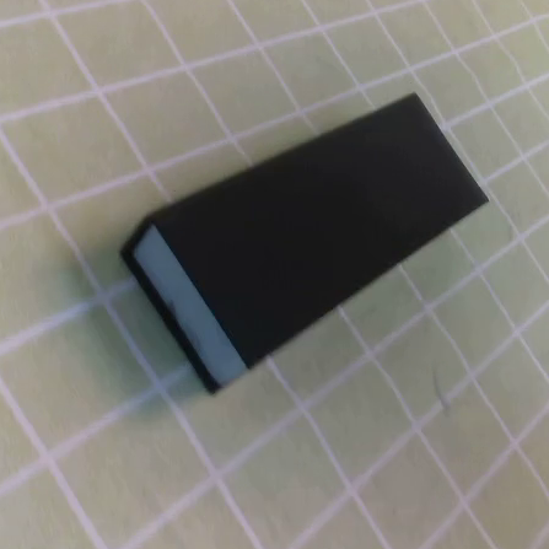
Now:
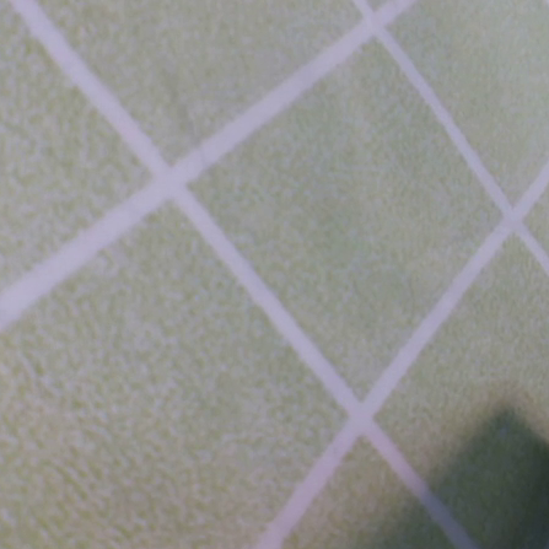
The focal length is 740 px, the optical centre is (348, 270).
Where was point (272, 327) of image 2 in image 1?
[86, 80]
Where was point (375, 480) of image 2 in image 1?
[112, 130]
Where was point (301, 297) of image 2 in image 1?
[99, 77]
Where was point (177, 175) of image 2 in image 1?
[65, 35]
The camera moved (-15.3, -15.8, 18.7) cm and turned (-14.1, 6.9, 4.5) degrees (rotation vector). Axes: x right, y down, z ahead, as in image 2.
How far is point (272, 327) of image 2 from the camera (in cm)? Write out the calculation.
Same point in image 1: (86, 80)
Lens distortion: small
Without the rotation = (86, 80) rotated by (14.1, -6.9, -4.5) degrees = (-78, -120)
Parallax in y = -120 - 327 = -447 px
Pixels from centre = -120 - 270 = -390 px
Depth = (focal length * move down - pixels from centre * move ahead) / parallax = (740 * (-15.8) - (-390) * 18.7) / (-447) = (-11692 - (-7293)) / (-447) = -4399 / (-447) = 9.8 cm
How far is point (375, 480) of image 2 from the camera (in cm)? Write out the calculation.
Same point in image 1: (112, 130)
Lens distortion: small
Without the rotation = (112, 130) rotated by (14.1, -6.9, -4.5) degrees = (-35, -59)
Parallax in y = -59 - 480 = -539 px
Pixels from centre = -59 - 270 = -329 px
Depth = (focal length * move down - pixels from centre * move ahead) / parallax = (740 * (-15.8) - (-329) * 18.7) / (-539) = (-11692 - (-6152.3)) / (-539) = -5539.7 / (-539) = 10.3 cm
